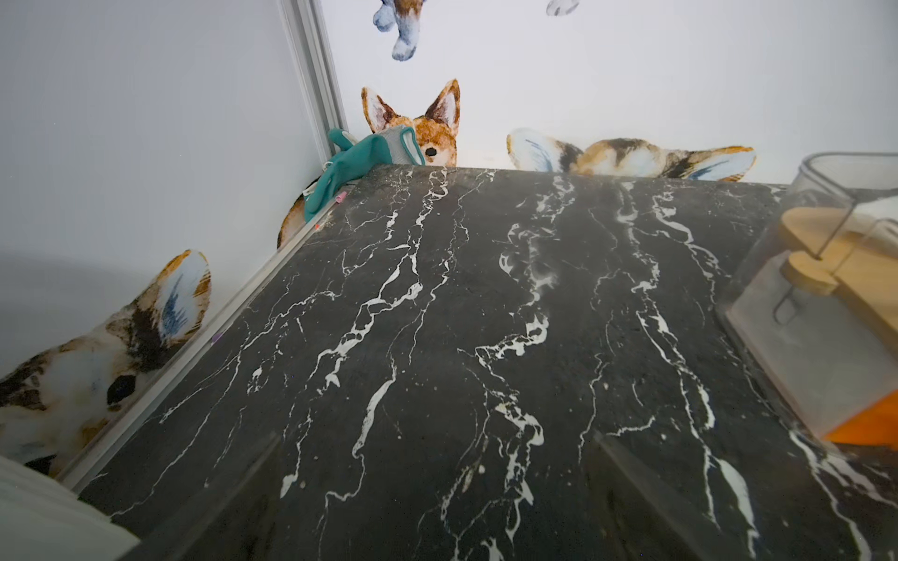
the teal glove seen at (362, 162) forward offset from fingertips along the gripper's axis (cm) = 39.4
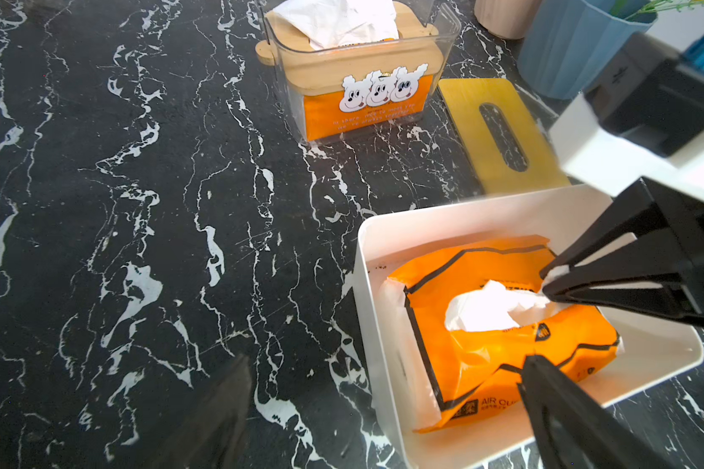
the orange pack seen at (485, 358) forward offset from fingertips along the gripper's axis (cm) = 4.3
